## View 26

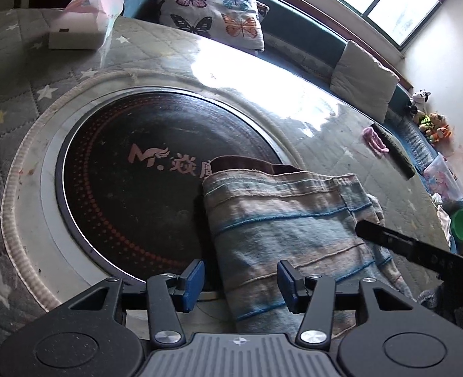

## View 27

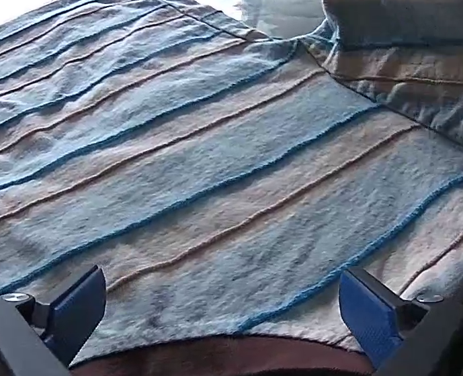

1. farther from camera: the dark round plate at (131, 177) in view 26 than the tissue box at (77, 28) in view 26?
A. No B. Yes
A. No
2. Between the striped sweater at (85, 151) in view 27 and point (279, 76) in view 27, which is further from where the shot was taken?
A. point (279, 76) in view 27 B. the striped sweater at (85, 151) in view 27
A. point (279, 76) in view 27
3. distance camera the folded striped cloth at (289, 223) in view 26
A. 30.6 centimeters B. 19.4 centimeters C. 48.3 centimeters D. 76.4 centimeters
B. 19.4 centimeters
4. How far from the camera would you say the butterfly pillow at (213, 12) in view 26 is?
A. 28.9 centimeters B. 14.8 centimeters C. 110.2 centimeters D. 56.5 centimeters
C. 110.2 centimeters
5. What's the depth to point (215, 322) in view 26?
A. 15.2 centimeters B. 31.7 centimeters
A. 15.2 centimeters
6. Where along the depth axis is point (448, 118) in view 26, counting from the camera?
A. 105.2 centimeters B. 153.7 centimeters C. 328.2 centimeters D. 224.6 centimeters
B. 153.7 centimeters
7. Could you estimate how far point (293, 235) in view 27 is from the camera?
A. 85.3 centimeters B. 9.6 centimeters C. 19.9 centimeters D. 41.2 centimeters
C. 19.9 centimeters
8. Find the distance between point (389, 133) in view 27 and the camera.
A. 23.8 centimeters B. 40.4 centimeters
A. 23.8 centimeters
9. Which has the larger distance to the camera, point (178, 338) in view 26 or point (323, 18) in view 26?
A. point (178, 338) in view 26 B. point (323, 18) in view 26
B. point (323, 18) in view 26
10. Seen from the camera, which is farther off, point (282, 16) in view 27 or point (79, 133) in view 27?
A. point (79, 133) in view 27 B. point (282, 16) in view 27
B. point (282, 16) in view 27
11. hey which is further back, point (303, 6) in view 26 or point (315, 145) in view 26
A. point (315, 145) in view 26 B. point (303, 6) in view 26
B. point (303, 6) in view 26
